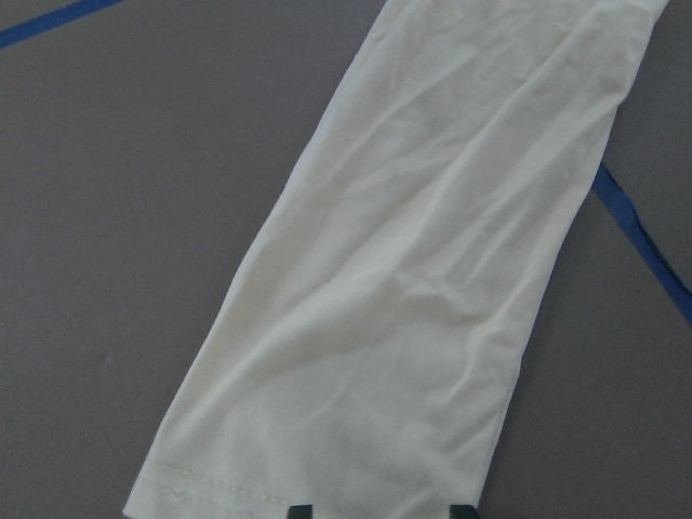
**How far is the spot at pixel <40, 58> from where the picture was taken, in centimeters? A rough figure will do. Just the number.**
22

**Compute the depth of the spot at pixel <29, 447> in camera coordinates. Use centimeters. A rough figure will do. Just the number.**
17

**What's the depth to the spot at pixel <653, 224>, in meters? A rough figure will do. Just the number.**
0.19

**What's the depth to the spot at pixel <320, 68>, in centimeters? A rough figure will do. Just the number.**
22

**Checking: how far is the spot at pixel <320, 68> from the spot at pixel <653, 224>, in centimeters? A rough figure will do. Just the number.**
15

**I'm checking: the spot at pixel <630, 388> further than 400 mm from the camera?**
no

